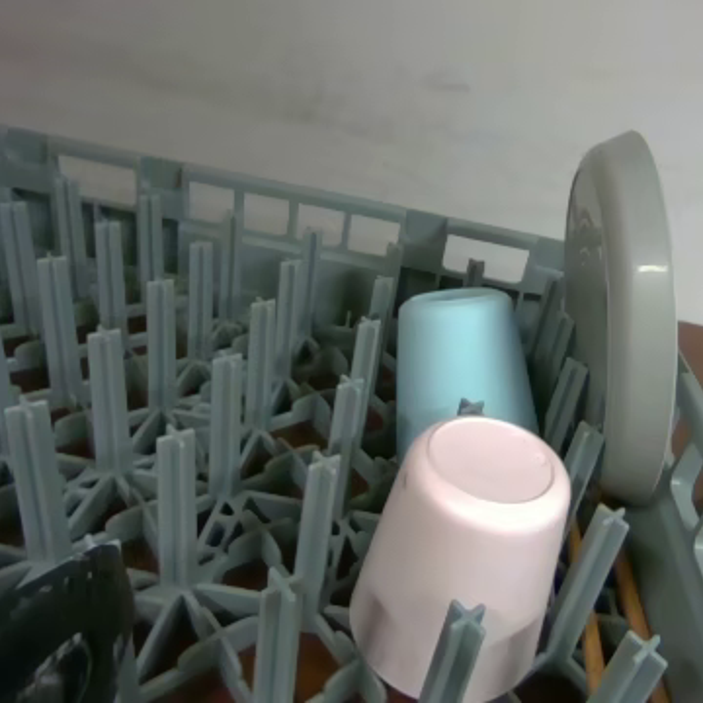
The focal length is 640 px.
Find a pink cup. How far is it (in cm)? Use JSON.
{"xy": [467, 545], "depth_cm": 20.3}
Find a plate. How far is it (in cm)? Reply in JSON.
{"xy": [621, 313], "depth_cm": 25.3}
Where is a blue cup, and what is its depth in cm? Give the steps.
Location: (461, 362)
Opposite edges: (397, 378), (524, 356)
Size in pixels = √((524 − 397)² + (378 − 356)²) = 129 px
Physical size ≈ 6.4 cm
Distance from the camera = focal length × physical size / size in pixels = 640 × 6.4 / 129 = 31.8 cm
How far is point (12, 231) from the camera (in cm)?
37.5
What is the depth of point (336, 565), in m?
0.285
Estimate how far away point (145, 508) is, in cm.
28.4
